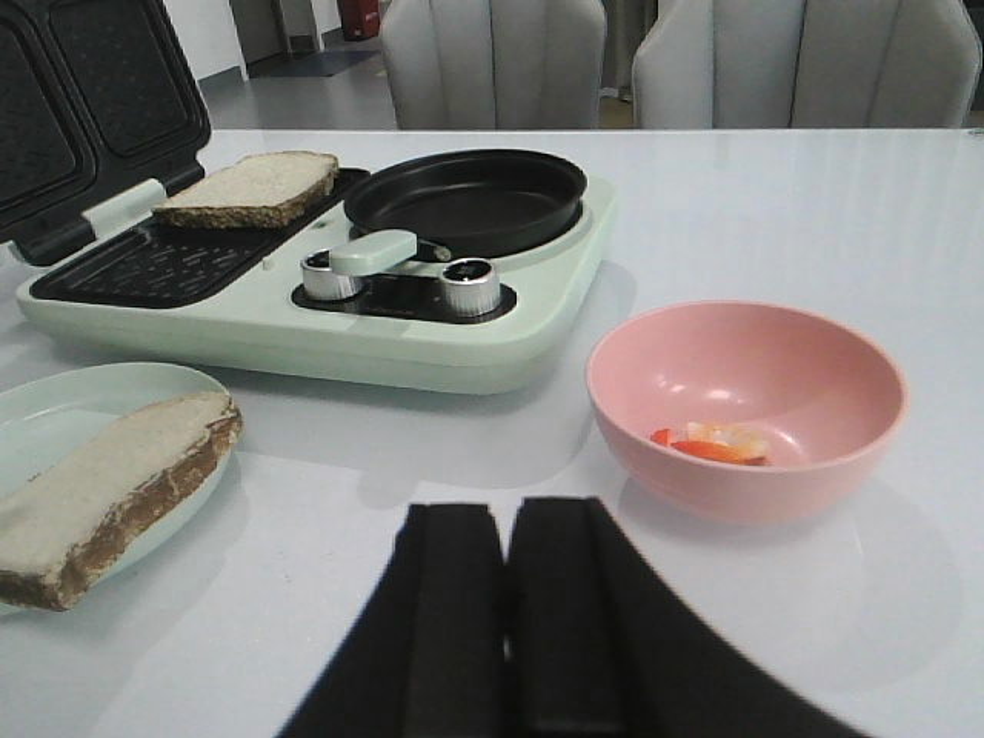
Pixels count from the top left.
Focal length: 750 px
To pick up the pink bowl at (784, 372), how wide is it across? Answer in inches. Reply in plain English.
4.7 in

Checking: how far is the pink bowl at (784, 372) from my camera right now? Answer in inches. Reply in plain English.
About 14.9 in from the camera.

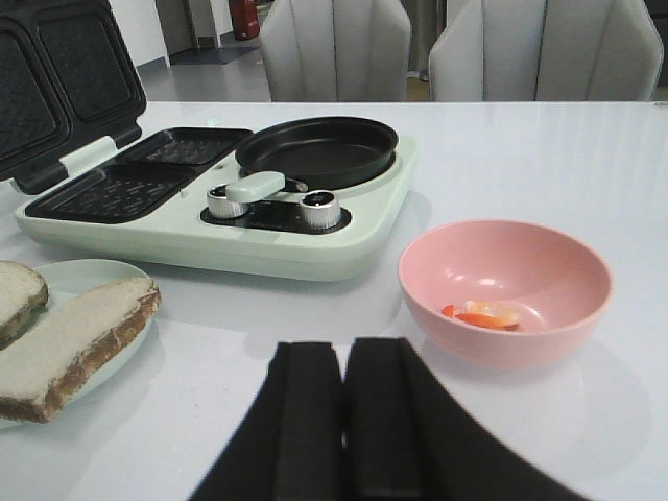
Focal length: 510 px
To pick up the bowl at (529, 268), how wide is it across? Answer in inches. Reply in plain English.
4.8 in

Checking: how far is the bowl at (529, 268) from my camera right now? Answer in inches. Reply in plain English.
About 15.1 in from the camera.

